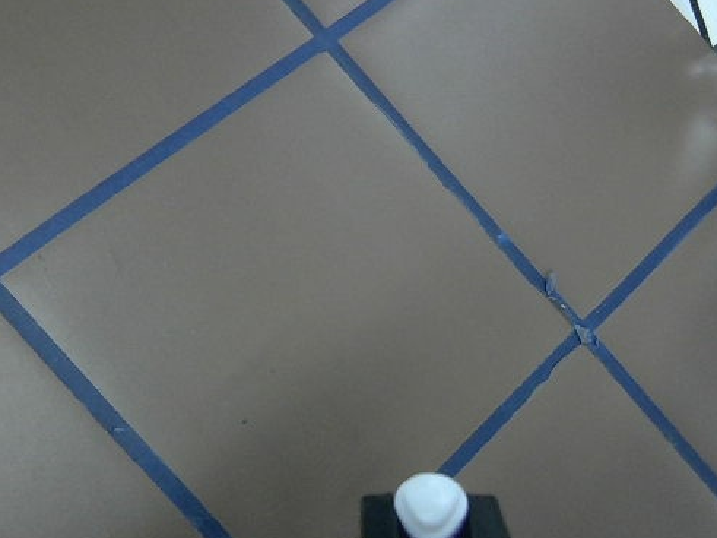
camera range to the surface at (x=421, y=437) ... 0.385 m
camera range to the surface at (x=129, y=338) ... 0.362 m
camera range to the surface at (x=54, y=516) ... 0.334 m
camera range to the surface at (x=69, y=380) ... 0.351 m
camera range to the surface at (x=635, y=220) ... 0.452 m
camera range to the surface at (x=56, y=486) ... 0.338 m
